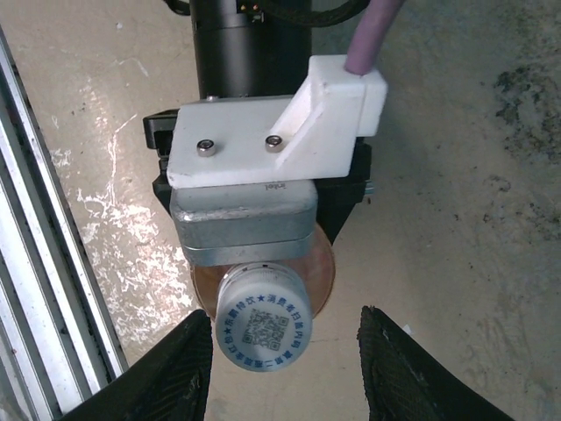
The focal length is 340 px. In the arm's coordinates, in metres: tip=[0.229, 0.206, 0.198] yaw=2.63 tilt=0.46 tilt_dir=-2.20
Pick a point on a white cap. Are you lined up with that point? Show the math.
White cap: pixel (264, 310)
Spot straight below the gripper: (285, 319)
Error right in the picture ≈ -0.006 m
Error up in the picture ≈ 0.002 m
Picture right, in the arm's axes = (cos(yaw), sin(yaw)) = (cos(2.63), sin(2.63)) = (-0.872, 0.490)
Picture up, in the arm's axes = (-sin(yaw), cos(yaw)) = (-0.490, -0.872)
Move = error right * picture right + error up * picture up = -0.006 * (-0.872, 0.490) + 0.002 * (-0.490, -0.872) = (0.004, -0.005) m
Goal = tip + move = (0.229, 0.206) + (0.004, -0.005) = (0.233, 0.201) m
Length of the move = sqrt(0.004^2 + (-0.005)^2) = 0.006 m
Lined up (within 0.02 m)? 0.006 < 0.02, so yes
